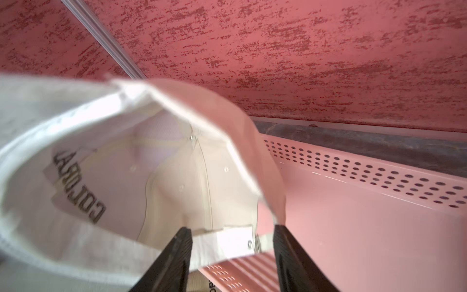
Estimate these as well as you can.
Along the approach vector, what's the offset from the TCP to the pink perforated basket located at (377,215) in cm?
13.1 cm in the pointing direction.

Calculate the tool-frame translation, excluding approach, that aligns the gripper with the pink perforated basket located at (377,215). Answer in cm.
Move 24.0 cm right and 13.3 cm down.

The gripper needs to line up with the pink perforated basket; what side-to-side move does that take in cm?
From here, 24.0 cm right.

